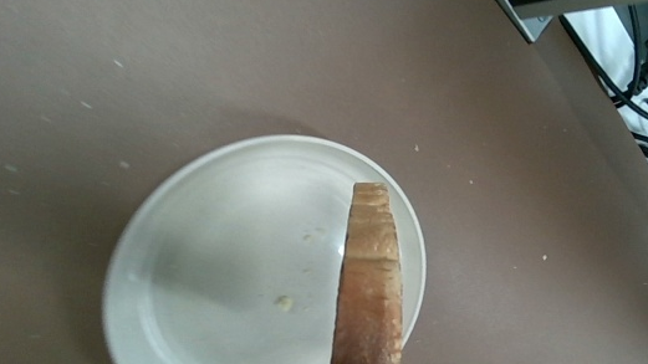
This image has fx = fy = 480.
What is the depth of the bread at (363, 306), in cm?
13.5
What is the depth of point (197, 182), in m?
0.27
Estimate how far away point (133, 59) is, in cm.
25.5
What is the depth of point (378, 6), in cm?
31.3
